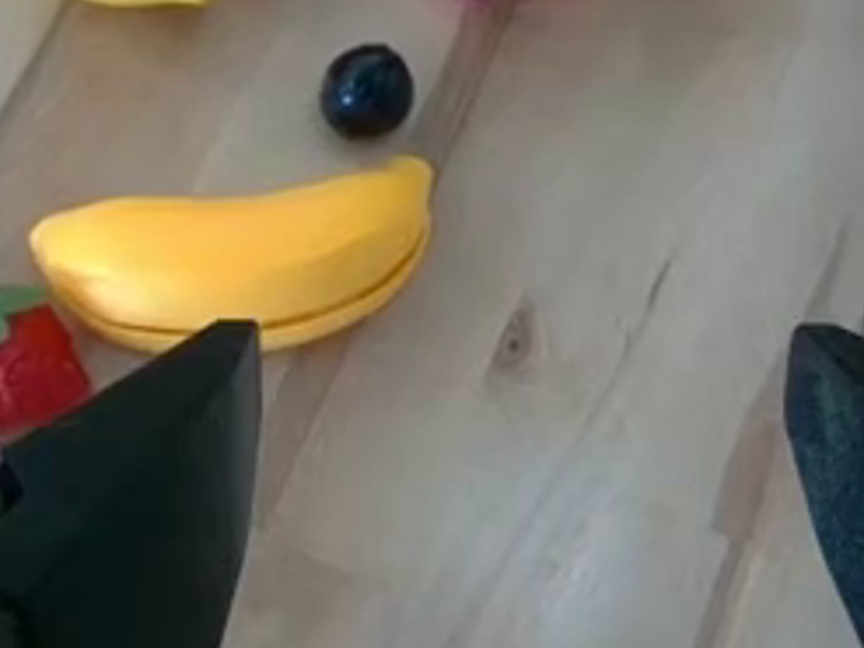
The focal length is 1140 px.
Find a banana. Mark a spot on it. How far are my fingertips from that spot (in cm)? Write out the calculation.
Where the fingertips would meet: pixel (530, 370), depth ≈ 11.0 cm
Banana: pixel (295, 260), depth ≈ 25.5 cm
Ahead = object depth − fingertip depth = 25.5 − 11.0 = 14.5 cm
Right of the fingertips ≈ -3.9 cm
Down from the fingertips ≈ 0.1 cm
Distance = √(ahead² + right² + down²) = √(14.5² + (-3.9)² + 0.1²) = 15.0 cm
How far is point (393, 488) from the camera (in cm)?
27.1
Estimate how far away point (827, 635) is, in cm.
27.1
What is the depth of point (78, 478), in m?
0.072
